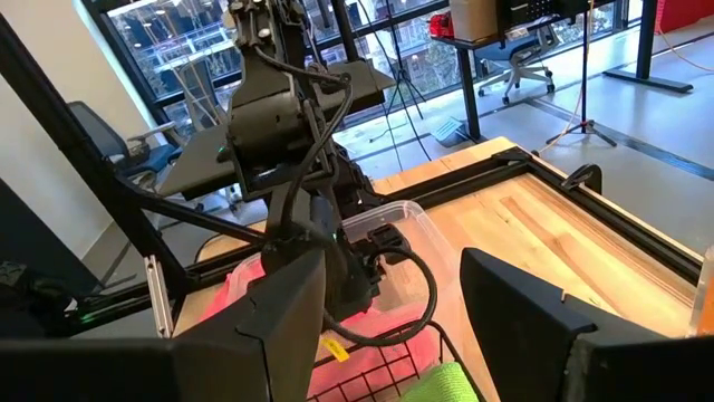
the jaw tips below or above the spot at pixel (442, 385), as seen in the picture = above
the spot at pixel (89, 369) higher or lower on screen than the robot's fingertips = lower
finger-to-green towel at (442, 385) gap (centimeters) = 21.3
